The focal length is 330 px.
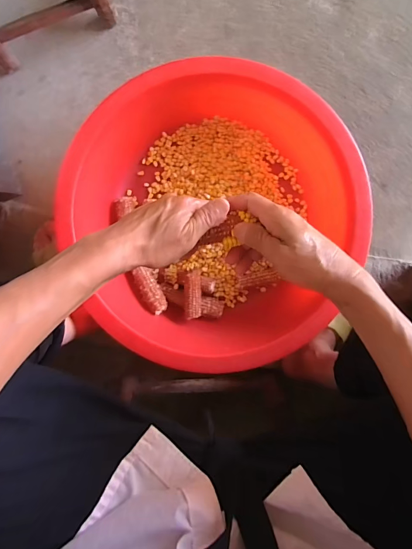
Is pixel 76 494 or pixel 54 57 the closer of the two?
pixel 76 494

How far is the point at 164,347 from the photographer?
0.572 metres

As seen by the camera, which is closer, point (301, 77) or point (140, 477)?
point (140, 477)

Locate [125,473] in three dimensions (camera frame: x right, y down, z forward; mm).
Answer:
(-91, 217, 428)

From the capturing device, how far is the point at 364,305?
296 millimetres

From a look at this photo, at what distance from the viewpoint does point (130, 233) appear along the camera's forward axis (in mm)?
324

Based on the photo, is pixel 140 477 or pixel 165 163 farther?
pixel 165 163

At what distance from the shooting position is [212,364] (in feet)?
1.857

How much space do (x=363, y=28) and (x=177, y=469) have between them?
2.748ft

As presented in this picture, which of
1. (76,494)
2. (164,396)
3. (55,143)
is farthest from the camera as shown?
(164,396)

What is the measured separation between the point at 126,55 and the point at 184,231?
540 millimetres

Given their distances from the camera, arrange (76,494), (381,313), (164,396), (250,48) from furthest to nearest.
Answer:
(164,396), (250,48), (76,494), (381,313)

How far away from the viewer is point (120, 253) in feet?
1.019

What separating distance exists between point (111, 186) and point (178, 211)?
339mm

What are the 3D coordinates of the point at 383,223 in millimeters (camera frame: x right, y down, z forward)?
(378, -119, 683)

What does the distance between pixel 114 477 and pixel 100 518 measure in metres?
0.035

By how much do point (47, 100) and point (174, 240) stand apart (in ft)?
1.850

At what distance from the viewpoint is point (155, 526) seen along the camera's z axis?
37.8 cm

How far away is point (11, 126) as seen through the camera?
26.51 inches

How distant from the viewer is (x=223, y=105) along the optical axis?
0.614 metres

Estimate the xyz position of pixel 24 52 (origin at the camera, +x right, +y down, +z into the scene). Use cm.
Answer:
(-37.6, -47.0, 63.5)

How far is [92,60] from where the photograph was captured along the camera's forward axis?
0.642 meters

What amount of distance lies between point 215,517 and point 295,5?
84.8cm
